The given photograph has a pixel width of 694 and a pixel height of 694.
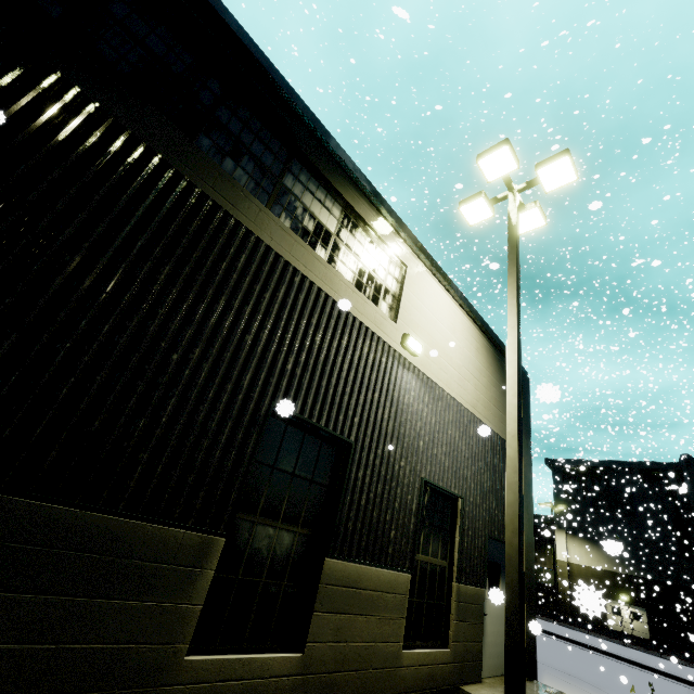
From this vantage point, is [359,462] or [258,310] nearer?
[258,310]

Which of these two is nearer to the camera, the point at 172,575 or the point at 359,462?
the point at 172,575

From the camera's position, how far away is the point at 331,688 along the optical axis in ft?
13.9

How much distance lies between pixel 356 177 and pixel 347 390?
3.98 m

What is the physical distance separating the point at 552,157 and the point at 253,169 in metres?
6.27

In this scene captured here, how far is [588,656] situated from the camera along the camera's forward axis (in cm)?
1602

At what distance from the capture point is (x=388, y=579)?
208 inches

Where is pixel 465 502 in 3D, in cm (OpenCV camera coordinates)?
(251, 329, 733)

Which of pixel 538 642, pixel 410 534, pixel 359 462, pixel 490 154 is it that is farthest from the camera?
pixel 538 642

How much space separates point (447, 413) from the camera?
7.45 meters

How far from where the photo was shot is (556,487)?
40719mm

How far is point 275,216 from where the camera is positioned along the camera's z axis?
5.18m

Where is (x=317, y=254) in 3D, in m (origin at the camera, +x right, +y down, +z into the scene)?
(-0.47, -1.46, 5.45)

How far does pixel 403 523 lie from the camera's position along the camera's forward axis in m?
5.77

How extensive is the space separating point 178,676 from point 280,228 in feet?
16.6

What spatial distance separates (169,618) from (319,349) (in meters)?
3.35

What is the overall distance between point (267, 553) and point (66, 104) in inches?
203

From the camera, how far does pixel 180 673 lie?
315 cm

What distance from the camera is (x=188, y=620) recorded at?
3.27 metres

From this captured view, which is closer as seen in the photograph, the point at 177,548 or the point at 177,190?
the point at 177,548

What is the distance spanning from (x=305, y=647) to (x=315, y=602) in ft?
1.46

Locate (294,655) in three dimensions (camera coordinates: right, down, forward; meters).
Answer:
(-0.60, 3.53, 3.97)

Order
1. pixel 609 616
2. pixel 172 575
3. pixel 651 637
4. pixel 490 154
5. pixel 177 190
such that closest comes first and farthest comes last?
pixel 172 575 < pixel 177 190 < pixel 490 154 < pixel 651 637 < pixel 609 616
